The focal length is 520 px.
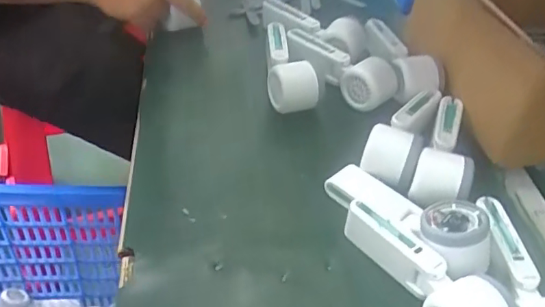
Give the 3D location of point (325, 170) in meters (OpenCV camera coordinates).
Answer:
(0.057, 0.019, 0.559)

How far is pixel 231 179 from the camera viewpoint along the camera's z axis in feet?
1.78

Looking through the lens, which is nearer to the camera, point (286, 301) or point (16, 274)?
point (286, 301)

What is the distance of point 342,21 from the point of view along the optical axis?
2.385 ft

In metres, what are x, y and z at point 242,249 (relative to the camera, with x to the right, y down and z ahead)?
(-0.028, 0.088, 0.481)

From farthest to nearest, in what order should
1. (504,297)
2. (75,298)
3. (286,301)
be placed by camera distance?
(75,298) > (286,301) > (504,297)

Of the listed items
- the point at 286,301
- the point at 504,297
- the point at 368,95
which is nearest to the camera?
the point at 504,297

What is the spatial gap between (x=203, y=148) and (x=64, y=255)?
643 millimetres

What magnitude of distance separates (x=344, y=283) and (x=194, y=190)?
17.3 cm

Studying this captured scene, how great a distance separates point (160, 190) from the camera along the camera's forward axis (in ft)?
1.74

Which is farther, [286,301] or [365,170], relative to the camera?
[365,170]

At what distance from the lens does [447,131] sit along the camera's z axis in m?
0.58

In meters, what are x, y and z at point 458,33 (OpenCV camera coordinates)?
(0.240, -0.155, 0.670)

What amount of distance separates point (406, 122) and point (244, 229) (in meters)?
0.23

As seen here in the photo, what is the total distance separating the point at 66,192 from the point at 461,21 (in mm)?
702

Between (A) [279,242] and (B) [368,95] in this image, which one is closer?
(A) [279,242]

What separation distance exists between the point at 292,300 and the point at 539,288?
20.7 centimetres

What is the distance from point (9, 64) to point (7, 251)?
0.42 m

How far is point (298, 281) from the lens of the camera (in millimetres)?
466

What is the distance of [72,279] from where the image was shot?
3.664 ft

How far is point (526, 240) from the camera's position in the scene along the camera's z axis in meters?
0.48

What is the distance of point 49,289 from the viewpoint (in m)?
1.14

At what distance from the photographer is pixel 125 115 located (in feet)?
2.96
